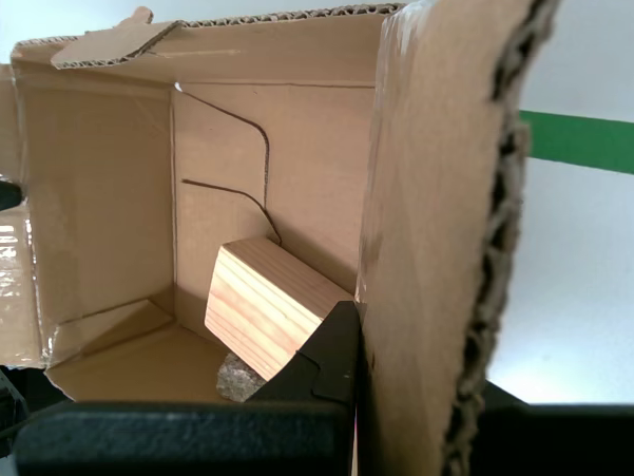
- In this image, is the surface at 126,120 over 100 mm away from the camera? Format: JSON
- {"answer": true}
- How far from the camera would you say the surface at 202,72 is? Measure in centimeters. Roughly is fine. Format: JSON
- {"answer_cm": 24}
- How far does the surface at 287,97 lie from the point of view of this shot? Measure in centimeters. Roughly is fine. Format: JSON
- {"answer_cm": 24}
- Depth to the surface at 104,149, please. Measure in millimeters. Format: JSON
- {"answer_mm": 268}
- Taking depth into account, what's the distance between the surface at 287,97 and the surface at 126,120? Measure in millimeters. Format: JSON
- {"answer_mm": 115}
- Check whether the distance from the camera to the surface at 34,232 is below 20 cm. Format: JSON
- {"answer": false}
